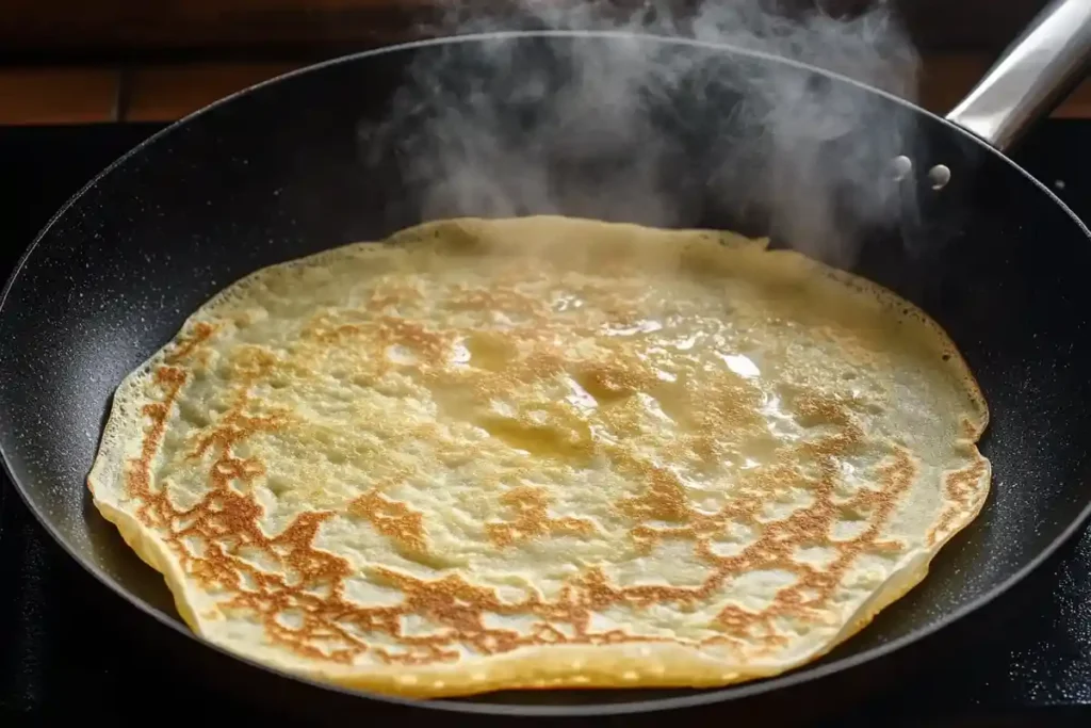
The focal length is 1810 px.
Camera distance of the golden crepe at pixel (547, 459)? Use centimeters. Number only.
46.0

distance from camera to the spot at pixel (562, 520)? Use centimeters. Number only.
44.0

Of the spot at pixel (376, 248) and the spot at pixel (212, 454), which one is farther from the camera?
spot at pixel (376, 248)

Where along the depth axis is the spot at pixel (237, 180), counting from the camera? Use centimeters. Number only.
53.9

Please give distance of the golden crepe at pixel (547, 459) from the spot at pixel (212, 454). Use centimeters. Number only.
8.6

